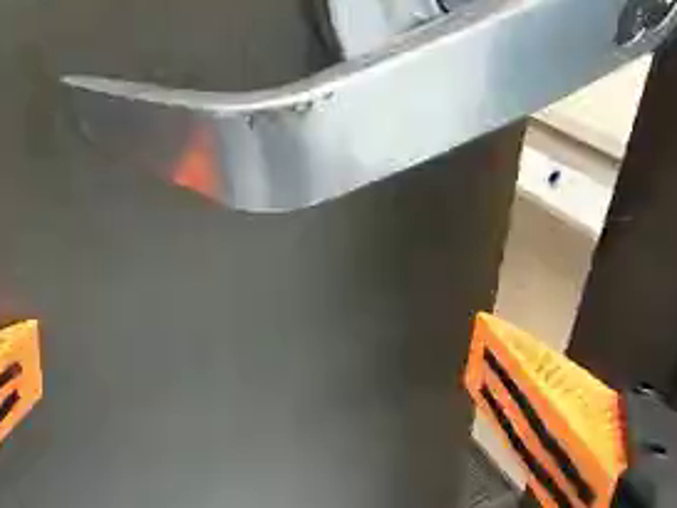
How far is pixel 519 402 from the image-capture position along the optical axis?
16.9 cm

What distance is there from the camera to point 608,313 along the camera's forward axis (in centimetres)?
28.0

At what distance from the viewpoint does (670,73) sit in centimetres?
21.9

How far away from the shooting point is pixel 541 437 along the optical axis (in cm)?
15.8

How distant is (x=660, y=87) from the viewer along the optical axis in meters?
0.224
